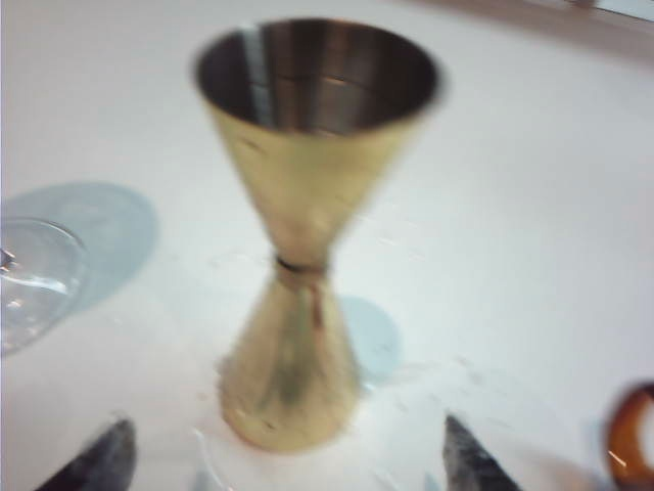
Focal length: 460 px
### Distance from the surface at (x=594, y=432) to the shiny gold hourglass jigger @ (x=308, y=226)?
14.5 cm

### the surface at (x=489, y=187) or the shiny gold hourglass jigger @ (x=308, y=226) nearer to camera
the shiny gold hourglass jigger @ (x=308, y=226)

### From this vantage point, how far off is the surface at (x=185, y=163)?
24.8 cm

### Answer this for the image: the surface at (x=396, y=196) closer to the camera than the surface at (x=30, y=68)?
yes

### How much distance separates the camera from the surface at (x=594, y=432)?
16.8 cm

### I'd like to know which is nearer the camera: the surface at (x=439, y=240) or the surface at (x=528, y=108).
the surface at (x=439, y=240)

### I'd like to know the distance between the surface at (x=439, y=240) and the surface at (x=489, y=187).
5.5 cm

